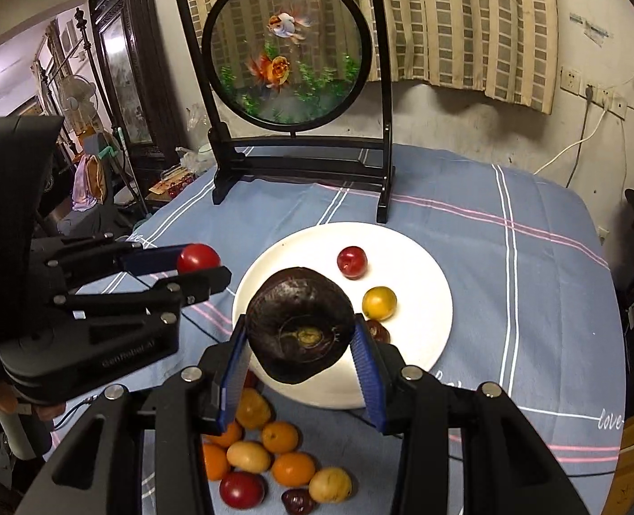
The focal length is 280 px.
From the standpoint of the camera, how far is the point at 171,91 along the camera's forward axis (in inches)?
48.67

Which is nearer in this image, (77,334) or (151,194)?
(77,334)

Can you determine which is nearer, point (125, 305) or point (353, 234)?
point (125, 305)

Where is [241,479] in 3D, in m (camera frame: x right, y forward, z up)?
(-0.066, 0.184, -0.205)

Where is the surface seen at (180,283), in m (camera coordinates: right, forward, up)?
(-0.074, 0.136, -0.014)

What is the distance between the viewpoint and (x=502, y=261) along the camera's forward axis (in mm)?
332

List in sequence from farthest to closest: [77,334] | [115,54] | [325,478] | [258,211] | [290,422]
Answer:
1. [115,54]
2. [258,211]
3. [290,422]
4. [325,478]
5. [77,334]

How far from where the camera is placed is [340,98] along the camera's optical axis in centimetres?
38.8

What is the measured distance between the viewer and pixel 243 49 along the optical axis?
356mm

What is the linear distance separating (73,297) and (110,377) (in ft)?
0.132

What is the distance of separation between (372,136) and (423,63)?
403 millimetres

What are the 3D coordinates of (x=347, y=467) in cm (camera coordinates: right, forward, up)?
(3.2, 20.8, -20.2)

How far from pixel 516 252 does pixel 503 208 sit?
0.344ft

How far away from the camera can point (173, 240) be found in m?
0.470

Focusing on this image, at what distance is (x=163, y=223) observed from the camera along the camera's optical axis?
0.503 m

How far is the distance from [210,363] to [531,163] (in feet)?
3.945

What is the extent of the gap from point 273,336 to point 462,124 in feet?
3.572

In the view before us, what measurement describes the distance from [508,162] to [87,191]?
254.7cm

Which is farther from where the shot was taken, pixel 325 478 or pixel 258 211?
pixel 258 211

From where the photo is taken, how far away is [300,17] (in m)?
0.294

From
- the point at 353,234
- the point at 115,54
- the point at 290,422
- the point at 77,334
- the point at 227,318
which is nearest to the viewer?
the point at 77,334

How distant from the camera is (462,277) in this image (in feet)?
1.096

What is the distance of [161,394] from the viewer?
60 mm
